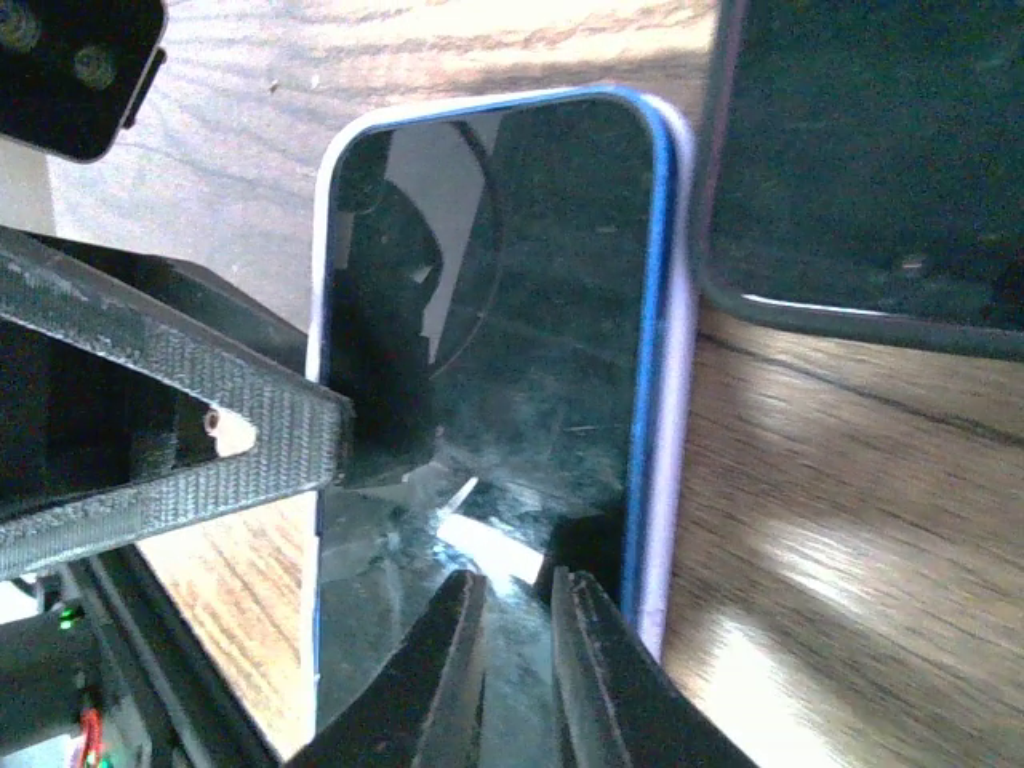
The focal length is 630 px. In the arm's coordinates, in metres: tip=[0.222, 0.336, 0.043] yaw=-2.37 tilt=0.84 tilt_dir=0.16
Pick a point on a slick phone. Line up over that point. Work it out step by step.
Slick phone: pixel (512, 288)
Going straight down, the gripper lands at: (560, 593)
Offset right in the image ≈ -0.009 m
Offset up in the image ≈ 0.051 m
Image right, in the arm's axes = (cos(yaw), sin(yaw)) = (cos(-2.37), sin(-2.37)) = (-0.717, -0.697)
Image up, in the arm's axes = (-sin(yaw), cos(yaw)) = (0.697, -0.717)
Move = offset right · image right + offset up · image up = -0.009 · (-0.717, -0.697) + 0.051 · (0.697, -0.717) = (0.042, -0.030) m
New position = tip + move = (0.222, 0.336) + (0.042, -0.030) = (0.264, 0.306) m
Distance to move = √(0.042² + (-0.030)²) = 0.052 m
Already lined up (within 0.02 m)? 0.052 ≥ 0.02, so no
